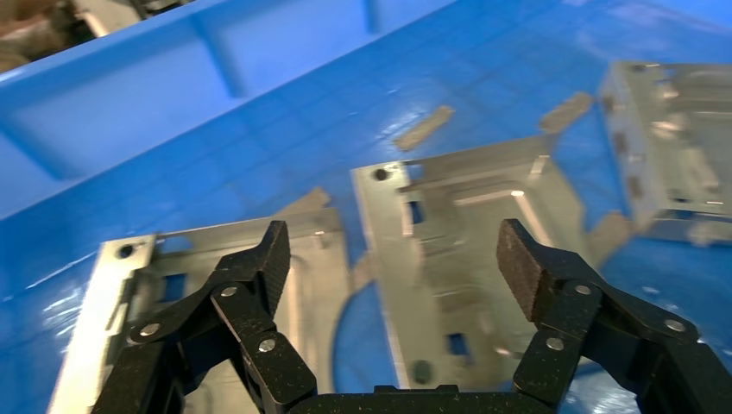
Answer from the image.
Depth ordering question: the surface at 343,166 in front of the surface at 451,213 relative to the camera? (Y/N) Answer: N.
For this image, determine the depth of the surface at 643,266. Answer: 0.215 m.
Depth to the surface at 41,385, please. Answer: 0.202 m.
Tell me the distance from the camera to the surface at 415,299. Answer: 0.203 m.
